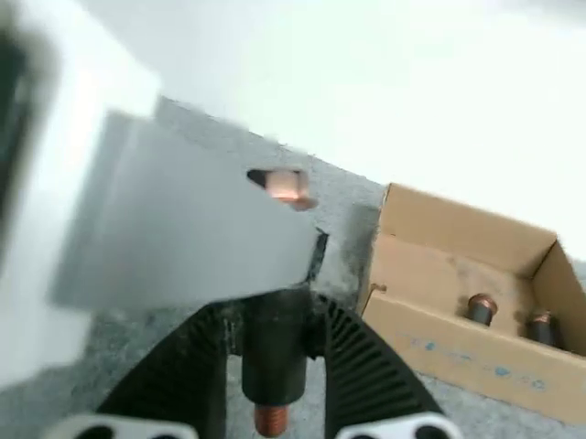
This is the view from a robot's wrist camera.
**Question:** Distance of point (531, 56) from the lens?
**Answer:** 0.390 metres

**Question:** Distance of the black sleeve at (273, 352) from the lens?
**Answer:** 0.111 metres

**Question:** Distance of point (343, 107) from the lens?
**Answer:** 0.476 metres

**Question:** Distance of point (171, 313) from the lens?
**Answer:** 0.263 metres

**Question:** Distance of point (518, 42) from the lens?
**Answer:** 0.389 metres

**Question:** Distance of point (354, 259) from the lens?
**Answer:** 0.357 metres

